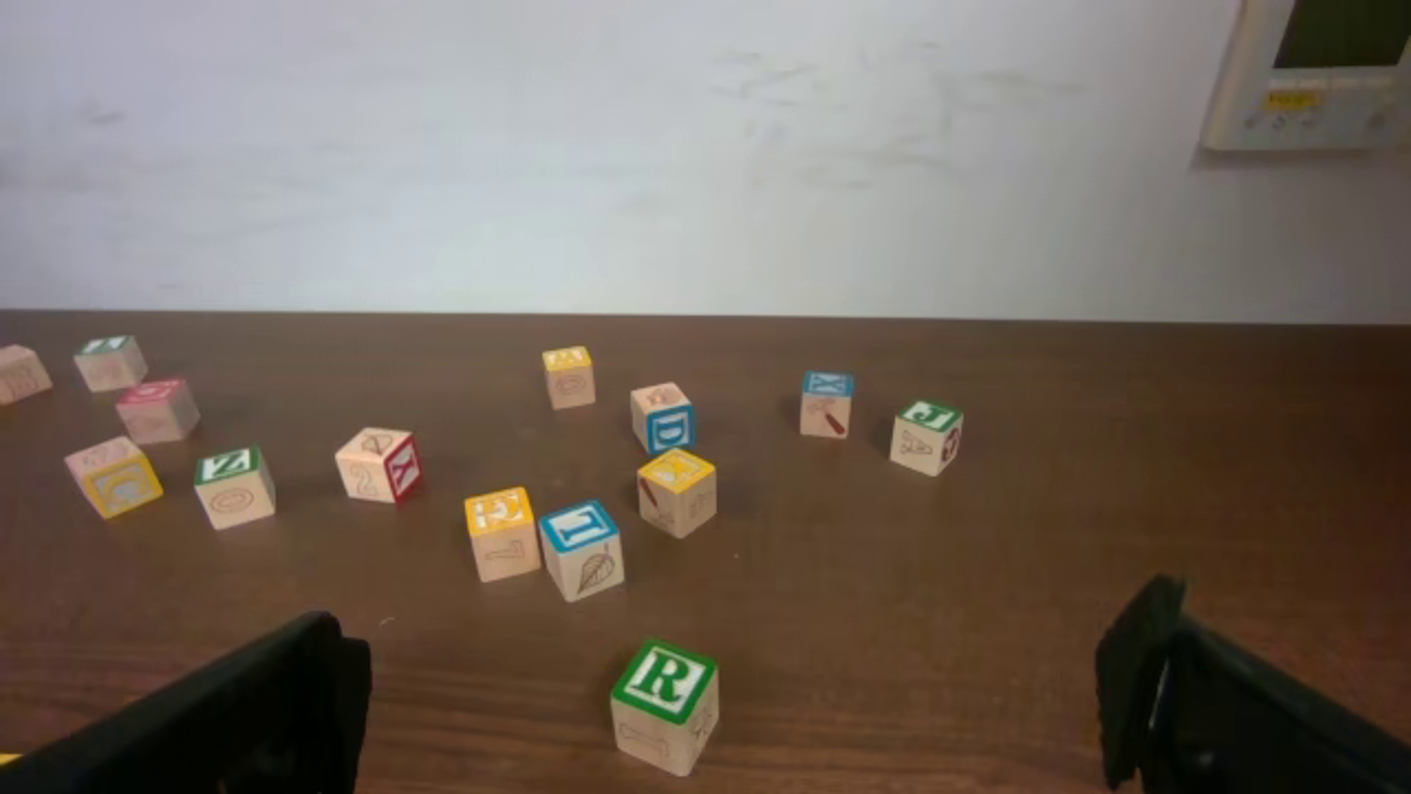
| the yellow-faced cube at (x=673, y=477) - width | 39 mm |
